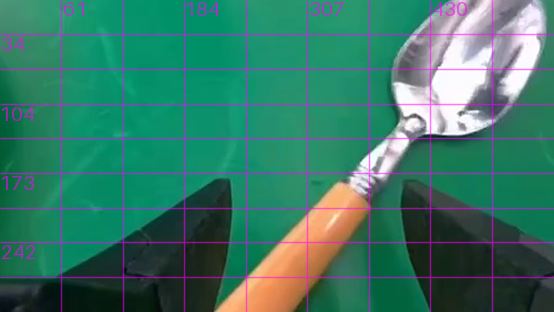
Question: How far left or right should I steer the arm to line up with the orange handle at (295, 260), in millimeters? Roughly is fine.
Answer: 6 left

